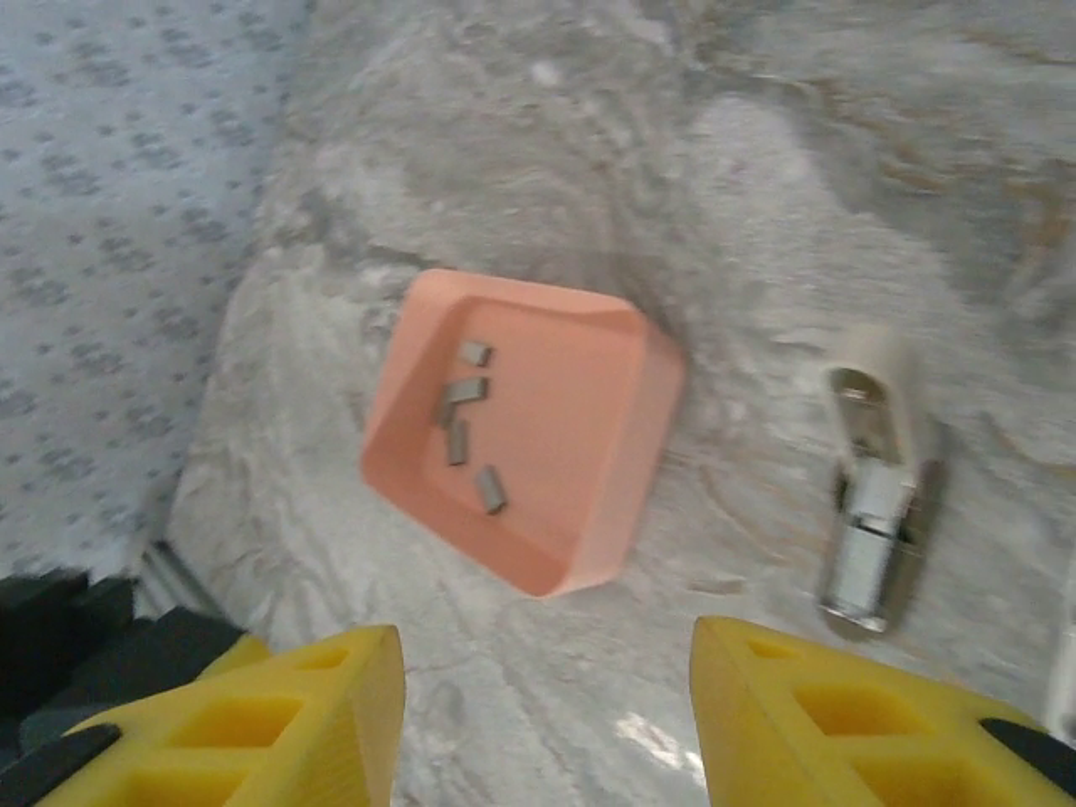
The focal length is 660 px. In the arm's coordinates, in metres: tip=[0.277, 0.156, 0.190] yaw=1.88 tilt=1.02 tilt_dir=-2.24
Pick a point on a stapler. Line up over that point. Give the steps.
Stapler: pixel (875, 488)
Going straight down, the gripper lands at: (909, 637)
Error right in the image ≈ 0.005 m, after correcting for the viewing angle (in raw pixels, the point is left of the landing spot)
Error up in the image ≈ 0.046 m
Image right, in the arm's axes = (cos(yaw), sin(yaw)) = (cos(1.88), sin(1.88)) = (-0.304, 0.953)
Image up, in the arm's axes = (-sin(yaw), cos(yaw)) = (-0.953, -0.304)
Move = error right × image right + error up × image up = 0.005 × (-0.304, 0.953) + 0.046 × (-0.953, -0.304) = (-0.045, -0.009) m
Target = tip + move = (0.277, 0.156) + (-0.045, -0.009) = (0.232, 0.147) m
Length of the move = √((-0.045)² + (-0.009)²) = 0.046 m
Lined up to begin with (within 0.02 m)? 0.046 ≥ 0.02, so no
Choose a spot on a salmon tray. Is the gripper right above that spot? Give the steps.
Salmon tray: pixel (589, 422)
Going straight down, the gripper lands at: (909, 637)
Error right in the image ≈ -0.125 m
Error up in the image ≈ 0.103 m
Image right, in the arm's axes = (cos(yaw), sin(yaw)) = (cos(1.88), sin(1.88)) = (-0.304, 0.953)
Image up, in the arm's axes = (-sin(yaw), cos(yaw)) = (-0.953, -0.304)
Move = error right × image right + error up × image up = -0.125 × (-0.304, 0.953) + 0.103 × (-0.953, -0.304) = (-0.060, -0.150) m
Target = tip + move = (0.277, 0.156) + (-0.060, -0.150) = (0.217, 0.006) m
Length of the move = √((-0.060)² + (-0.150)²) = 0.162 m
Lined up (within 0.02 m)? 0.162 ≥ 0.02, so no
